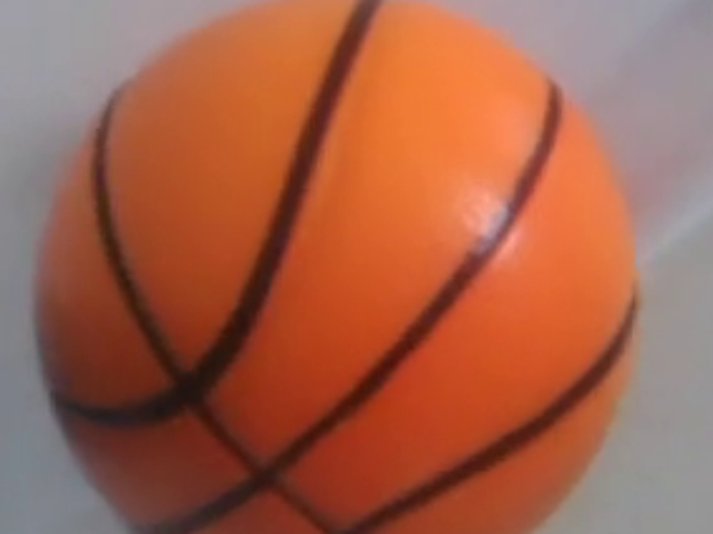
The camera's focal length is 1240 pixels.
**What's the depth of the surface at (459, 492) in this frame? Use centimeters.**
10.3 cm.

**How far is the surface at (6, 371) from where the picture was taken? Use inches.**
6.4 in.

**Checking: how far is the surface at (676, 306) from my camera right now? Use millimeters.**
164 mm.

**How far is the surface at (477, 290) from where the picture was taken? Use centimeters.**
9.8 cm.

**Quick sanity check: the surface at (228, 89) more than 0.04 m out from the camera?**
Yep.

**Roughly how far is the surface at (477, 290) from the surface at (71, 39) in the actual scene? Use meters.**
0.069 m.

